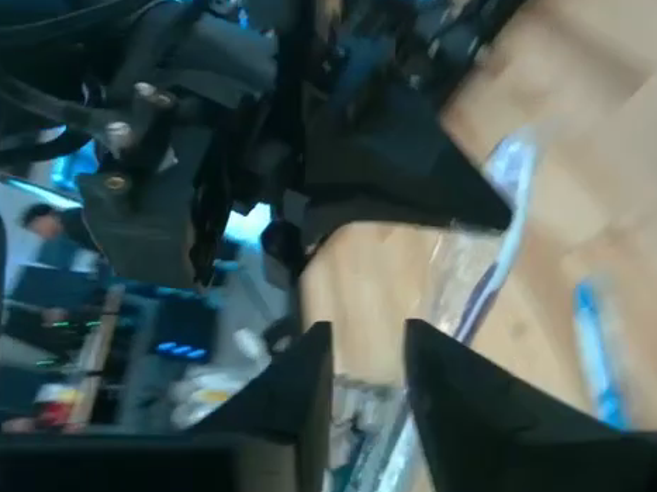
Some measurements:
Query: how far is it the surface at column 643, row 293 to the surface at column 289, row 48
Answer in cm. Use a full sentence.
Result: Measured point to point, the surface at column 643, row 293 and the surface at column 289, row 48 are 27.4 cm apart.
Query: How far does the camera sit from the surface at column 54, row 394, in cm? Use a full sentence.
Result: The surface at column 54, row 394 is at a depth of 300.7 cm.
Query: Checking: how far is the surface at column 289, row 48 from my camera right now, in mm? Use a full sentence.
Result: From the lens, the surface at column 289, row 48 is about 149 mm away.
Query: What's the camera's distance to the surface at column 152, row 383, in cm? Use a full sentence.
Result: The surface at column 152, row 383 has a depth from the camera of 343.4 cm.
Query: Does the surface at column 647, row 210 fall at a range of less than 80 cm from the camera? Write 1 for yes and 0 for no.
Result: 1
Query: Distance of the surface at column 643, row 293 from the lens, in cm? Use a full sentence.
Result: Relative to the camera, the surface at column 643, row 293 sits at a depth of 28.9 cm.
